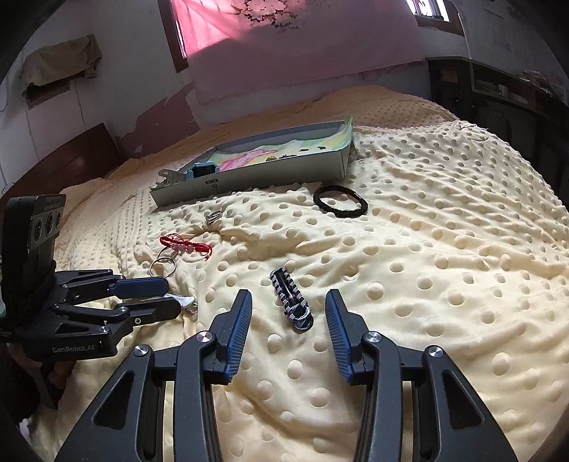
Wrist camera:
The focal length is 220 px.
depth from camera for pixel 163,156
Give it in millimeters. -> 1104mm.
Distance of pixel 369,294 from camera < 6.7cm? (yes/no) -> No.
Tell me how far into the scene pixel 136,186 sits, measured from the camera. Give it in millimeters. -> 557mm.
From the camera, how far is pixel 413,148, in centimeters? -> 23.8cm.
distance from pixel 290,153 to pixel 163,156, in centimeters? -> 111.1cm.
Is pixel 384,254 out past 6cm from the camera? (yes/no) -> Yes.
